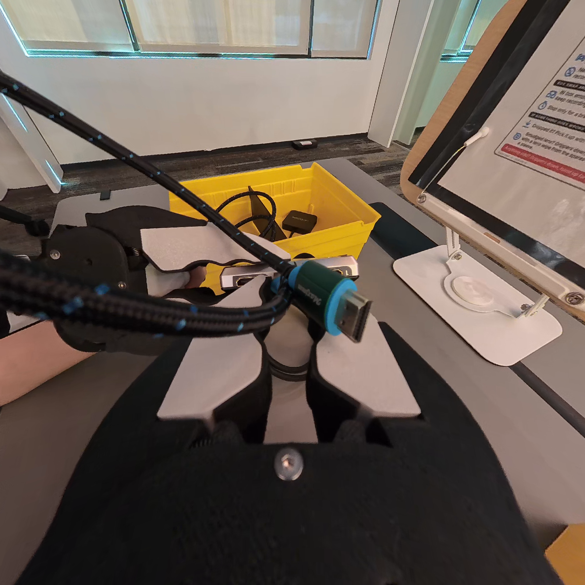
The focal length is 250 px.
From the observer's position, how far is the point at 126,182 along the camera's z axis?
2085 mm

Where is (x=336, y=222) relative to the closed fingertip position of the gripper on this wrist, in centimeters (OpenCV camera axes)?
(8.7, -12.7, 32.6)

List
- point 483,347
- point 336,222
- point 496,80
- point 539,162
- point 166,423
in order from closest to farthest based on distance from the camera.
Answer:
point 166,423 → point 539,162 → point 496,80 → point 483,347 → point 336,222

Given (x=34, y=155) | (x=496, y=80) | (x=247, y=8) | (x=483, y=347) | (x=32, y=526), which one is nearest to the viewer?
(x=32, y=526)

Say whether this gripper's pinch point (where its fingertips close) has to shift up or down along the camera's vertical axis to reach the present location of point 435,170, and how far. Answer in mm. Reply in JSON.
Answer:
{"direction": "up", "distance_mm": 157}

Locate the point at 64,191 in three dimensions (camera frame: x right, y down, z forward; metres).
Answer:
(-1.812, -0.802, 1.950)

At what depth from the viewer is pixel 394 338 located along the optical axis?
8.7 cm

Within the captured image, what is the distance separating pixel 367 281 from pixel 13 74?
2.87m

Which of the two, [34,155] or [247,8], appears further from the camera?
[247,8]

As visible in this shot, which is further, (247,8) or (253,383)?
(247,8)

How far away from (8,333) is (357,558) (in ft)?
0.58

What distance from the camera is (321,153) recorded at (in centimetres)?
277.8

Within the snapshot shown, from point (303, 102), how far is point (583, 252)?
3154mm

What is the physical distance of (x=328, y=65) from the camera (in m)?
2.52

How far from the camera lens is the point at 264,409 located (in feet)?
0.26

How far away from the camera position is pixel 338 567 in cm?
3.8

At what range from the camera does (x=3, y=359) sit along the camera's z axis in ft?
0.82

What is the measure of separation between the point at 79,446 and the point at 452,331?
0.48m

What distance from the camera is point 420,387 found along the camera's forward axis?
0.07 meters

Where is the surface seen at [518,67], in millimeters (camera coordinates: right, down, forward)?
(238, -237, 258)

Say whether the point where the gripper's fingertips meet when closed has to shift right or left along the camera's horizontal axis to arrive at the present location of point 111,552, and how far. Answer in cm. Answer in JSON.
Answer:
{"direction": "left", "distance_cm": 2.8}

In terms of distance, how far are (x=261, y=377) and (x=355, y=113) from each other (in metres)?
3.73

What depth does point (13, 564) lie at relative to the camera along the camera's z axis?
0.638 ft

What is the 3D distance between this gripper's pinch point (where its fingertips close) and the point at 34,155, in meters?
2.65

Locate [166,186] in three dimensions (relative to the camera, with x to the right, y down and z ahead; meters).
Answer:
(-0.068, -0.056, 0.131)

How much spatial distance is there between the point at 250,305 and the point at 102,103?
288.0 centimetres

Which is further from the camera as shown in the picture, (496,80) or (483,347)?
(483,347)
